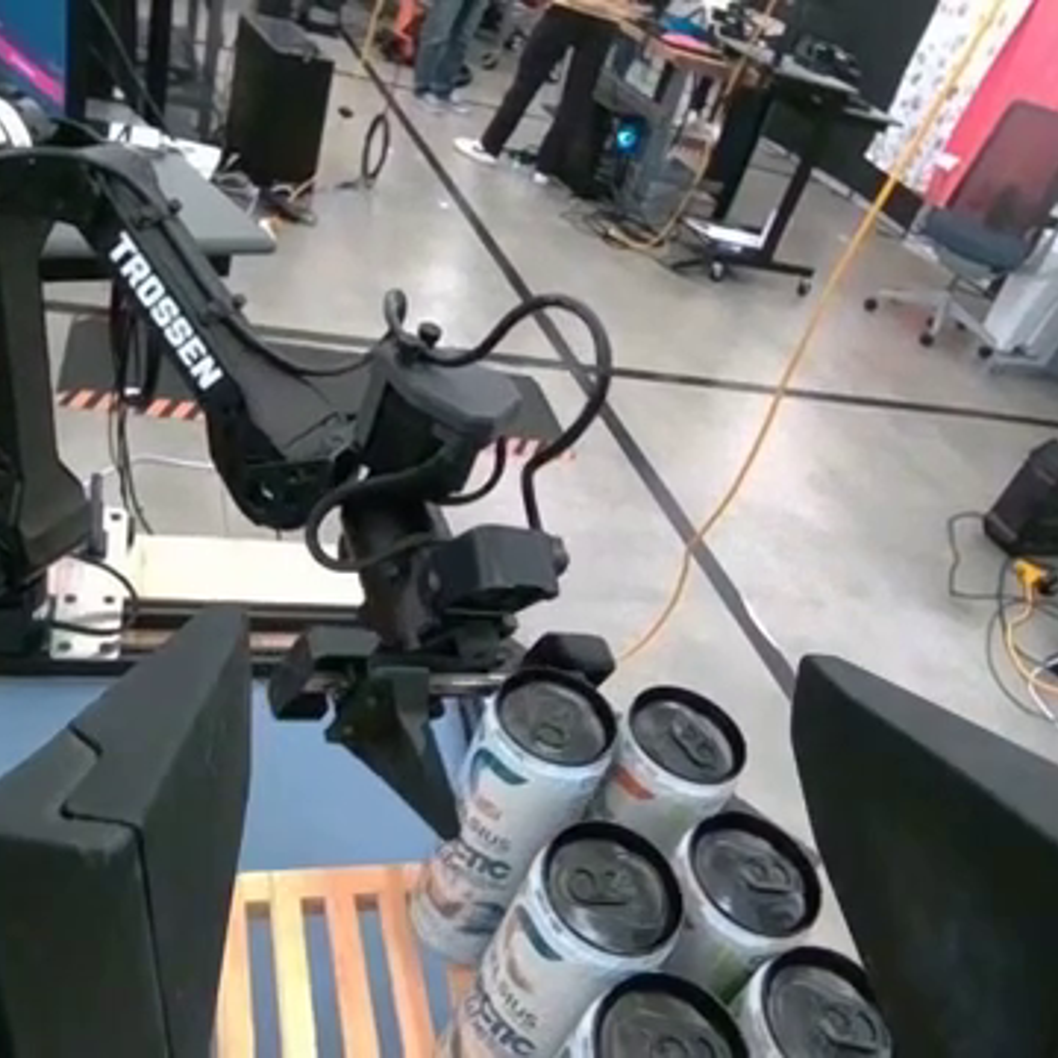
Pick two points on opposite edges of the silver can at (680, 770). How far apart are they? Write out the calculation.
True span ~ 5.1 cm
Edge pixels: (616, 742), (731, 794)
Span in pixels = sqrt((731 - 616)**2 + (794 - 742)**2) = 126 px
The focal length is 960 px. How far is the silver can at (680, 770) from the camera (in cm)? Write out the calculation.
Depth = focal length * true span / span in pixels = 960 * 5.1 / 126 = 38.9 cm
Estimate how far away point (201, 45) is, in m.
3.949
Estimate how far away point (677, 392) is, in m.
3.528
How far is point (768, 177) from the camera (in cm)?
531.6
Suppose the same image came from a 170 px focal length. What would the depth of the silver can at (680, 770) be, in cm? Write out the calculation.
Depth = focal length * true span / span in pixels = 170 * 5.1 / 126 = 6.9 cm
